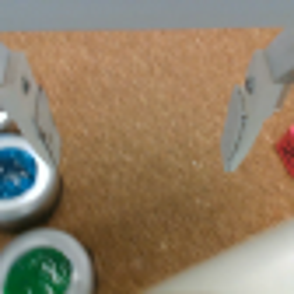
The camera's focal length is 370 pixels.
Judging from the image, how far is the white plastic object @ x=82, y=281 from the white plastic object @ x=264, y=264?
Around 13.5 cm.
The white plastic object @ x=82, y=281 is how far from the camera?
Roughly 24.3 cm.
